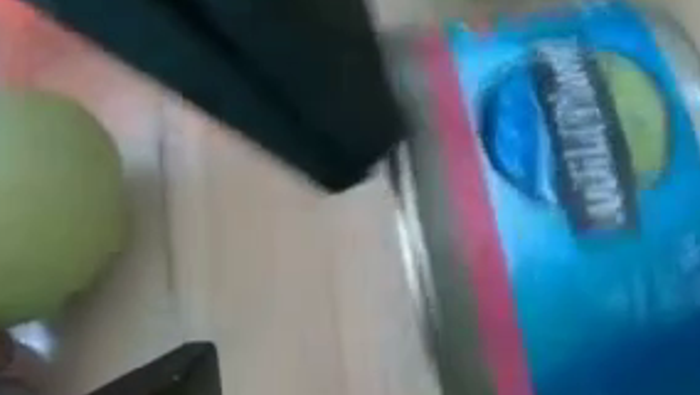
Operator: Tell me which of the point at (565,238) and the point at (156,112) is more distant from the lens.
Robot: I think the point at (156,112).
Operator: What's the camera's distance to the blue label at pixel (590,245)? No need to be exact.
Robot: Its depth is about 0.10 metres.
